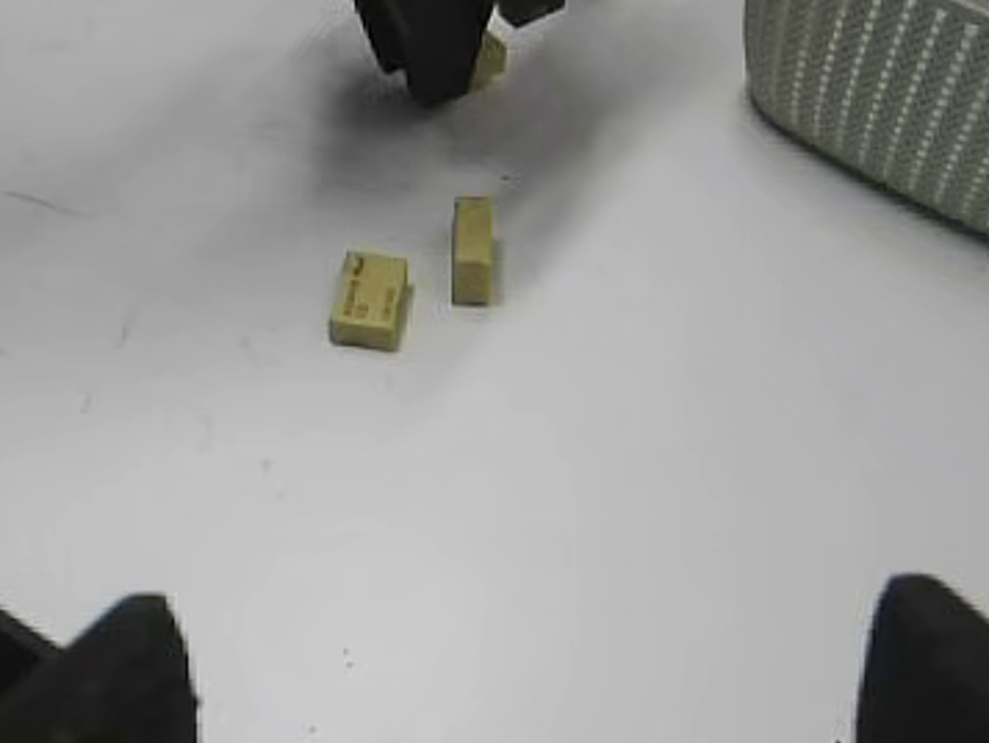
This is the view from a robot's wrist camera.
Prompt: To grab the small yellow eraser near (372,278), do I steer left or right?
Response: Left

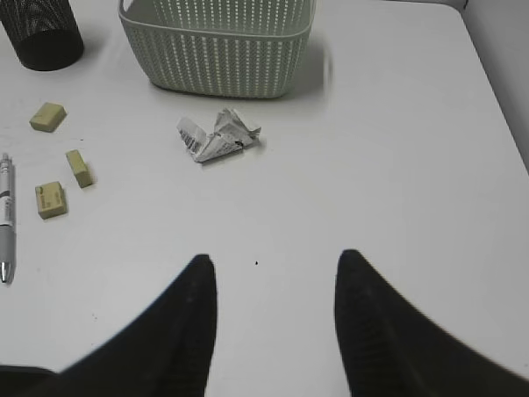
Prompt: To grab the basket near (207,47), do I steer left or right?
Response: Left

